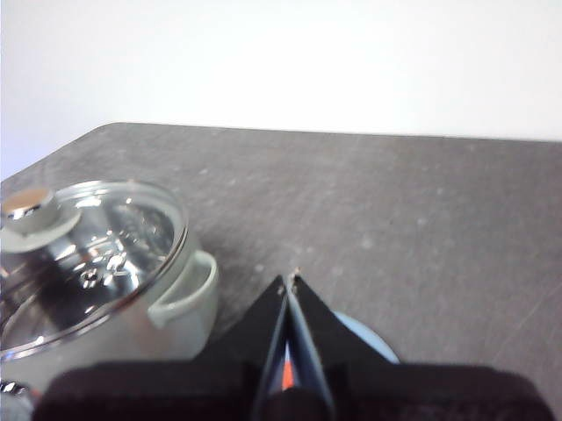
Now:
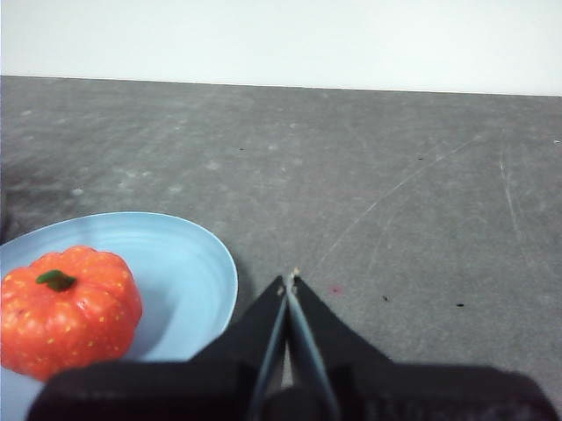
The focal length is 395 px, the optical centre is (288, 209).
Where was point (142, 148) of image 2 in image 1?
[302, 218]
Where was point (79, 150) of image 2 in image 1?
[252, 218]
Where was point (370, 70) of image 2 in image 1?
[523, 120]
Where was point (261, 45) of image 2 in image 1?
[405, 97]
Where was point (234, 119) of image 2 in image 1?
[380, 182]
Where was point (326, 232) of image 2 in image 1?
[487, 340]
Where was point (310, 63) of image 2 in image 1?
[456, 113]
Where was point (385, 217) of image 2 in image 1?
[548, 325]
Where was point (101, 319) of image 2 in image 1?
out of view
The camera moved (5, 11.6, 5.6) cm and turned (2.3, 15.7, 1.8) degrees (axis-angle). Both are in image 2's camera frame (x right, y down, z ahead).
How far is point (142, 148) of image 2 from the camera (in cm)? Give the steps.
Same point in image 1: (302, 218)
Lens distortion: small
Corrected for the turn = (302, 218) rotated by (-2.3, -15.7, -1.8) degrees = (192, 236)
Disparity in y = 236 - 148 = 88 px
Pixels from centre = 236 - 209 = 27 px
Depth = (focal length * move down - pixels from centre * move ahead) / disparity = (395 * 11.6 - 27 * 5.6) / 88 = (4582 - 151.2) / 88 = 4430.8 / 88 = 50.4 cm
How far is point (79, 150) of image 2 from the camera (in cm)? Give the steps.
Same point in image 1: (252, 218)
Lens distortion: small
Corrected for the turn = (252, 218) rotated by (-2.3, -15.7, -1.8) degrees = (138, 238)
Disparity in y = 238 - 150 = 88 px
Pixels from centre = 238 - 209 = 29 px
Depth = (focal length * move down - pixels from centre * move ahead) / disparity = (395 * 11.6 - 29 * 5.6) / 88 = (4582 - 162.4) / 88 = 4419.6 / 88 = 50.2 cm
